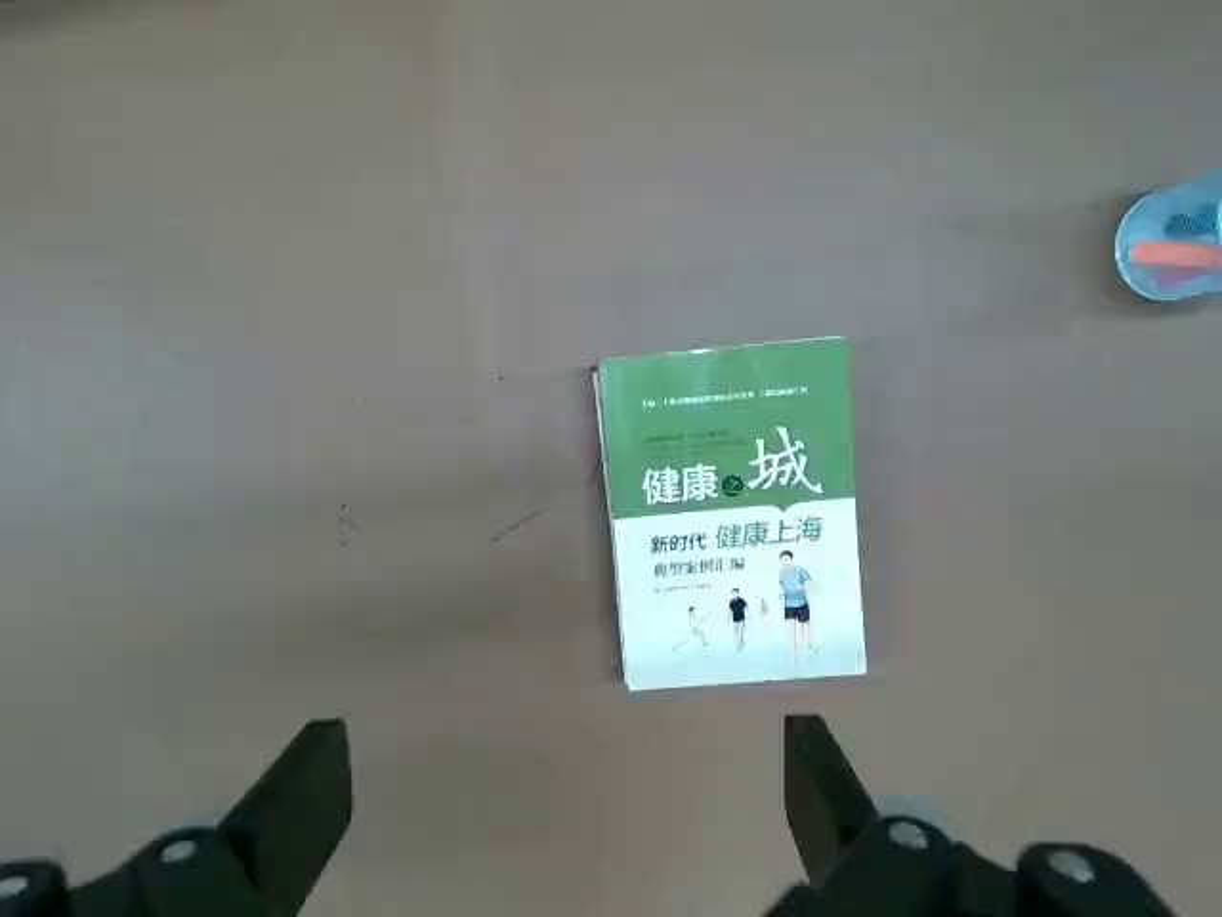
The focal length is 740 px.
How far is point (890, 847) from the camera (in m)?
0.092
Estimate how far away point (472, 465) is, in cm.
56.0
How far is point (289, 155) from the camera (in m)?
0.540
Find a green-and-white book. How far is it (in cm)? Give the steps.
Pixel: (728, 512)
Opposite edges: (720, 348), (749, 683)
Apparent span = sqrt((749 - 720)^2 + (683 - 348)^2) = 336 px
True span: about 24.0 cm
Distance from the camera = focal length * true span / apparent span = 740 * 24.0 / 336 = 52.9 cm
